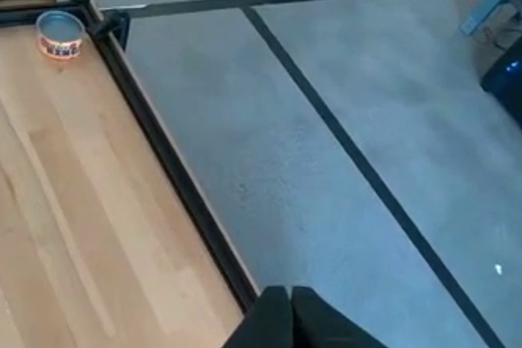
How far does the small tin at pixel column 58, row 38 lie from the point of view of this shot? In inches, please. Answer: 28.1in
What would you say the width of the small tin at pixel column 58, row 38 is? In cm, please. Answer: 6.4cm
